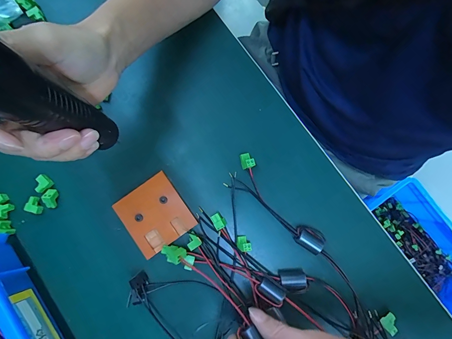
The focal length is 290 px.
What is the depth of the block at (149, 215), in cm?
35.1
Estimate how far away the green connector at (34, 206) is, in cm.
35.4
